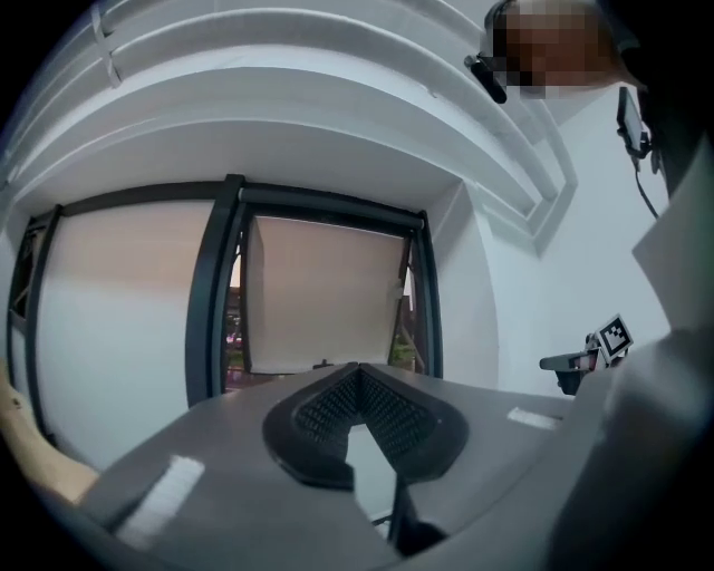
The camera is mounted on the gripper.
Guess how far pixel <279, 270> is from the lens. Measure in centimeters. 73 centimeters
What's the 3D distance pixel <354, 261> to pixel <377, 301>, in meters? 0.26 meters
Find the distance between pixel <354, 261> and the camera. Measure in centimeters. 85 centimeters
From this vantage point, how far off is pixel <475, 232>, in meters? 0.56 meters
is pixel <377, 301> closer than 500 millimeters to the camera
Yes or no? no
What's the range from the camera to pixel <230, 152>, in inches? 18 inches
